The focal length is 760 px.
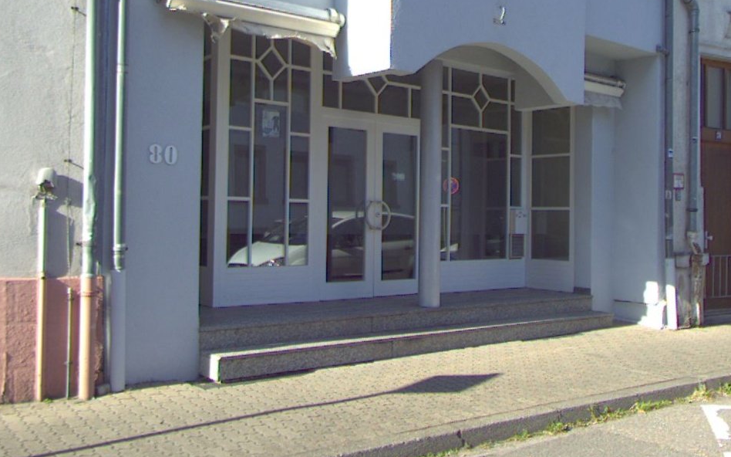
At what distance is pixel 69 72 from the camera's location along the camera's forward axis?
568 centimetres

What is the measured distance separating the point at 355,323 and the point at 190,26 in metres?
3.14

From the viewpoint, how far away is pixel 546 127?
37.0 ft

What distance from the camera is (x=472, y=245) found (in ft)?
38.2

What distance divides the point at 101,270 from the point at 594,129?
6.91 metres

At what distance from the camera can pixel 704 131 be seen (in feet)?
35.6

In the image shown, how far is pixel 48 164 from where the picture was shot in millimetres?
5643

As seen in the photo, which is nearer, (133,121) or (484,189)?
(133,121)

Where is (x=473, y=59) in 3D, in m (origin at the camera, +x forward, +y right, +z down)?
(8.60, 1.22, -1.84)

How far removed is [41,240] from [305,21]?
2.94 meters

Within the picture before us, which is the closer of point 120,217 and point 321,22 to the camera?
point 120,217

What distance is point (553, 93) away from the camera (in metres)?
8.35

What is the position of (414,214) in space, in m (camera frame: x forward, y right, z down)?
(9.50, 0.61, -0.16)

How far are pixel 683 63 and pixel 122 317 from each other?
8.13 m

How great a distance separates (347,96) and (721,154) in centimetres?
616

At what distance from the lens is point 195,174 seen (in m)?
6.38

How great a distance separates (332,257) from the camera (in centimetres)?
1366

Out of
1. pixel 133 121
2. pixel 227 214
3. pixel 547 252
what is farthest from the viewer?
pixel 547 252

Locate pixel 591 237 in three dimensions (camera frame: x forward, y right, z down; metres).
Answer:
(10.17, 2.99, 0.11)

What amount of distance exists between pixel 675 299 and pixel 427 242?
4.09 m

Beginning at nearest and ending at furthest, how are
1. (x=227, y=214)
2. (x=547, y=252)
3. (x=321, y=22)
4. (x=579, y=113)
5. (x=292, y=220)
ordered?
1. (x=321, y=22)
2. (x=227, y=214)
3. (x=292, y=220)
4. (x=579, y=113)
5. (x=547, y=252)

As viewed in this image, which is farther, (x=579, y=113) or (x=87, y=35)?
(x=579, y=113)

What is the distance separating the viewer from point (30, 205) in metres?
5.62
